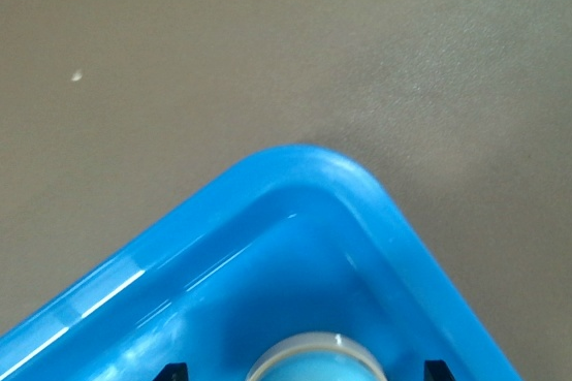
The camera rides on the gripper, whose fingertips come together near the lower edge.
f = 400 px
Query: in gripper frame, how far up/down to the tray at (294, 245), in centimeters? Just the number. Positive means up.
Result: 5.1
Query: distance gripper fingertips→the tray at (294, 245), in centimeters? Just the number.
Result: 5.1
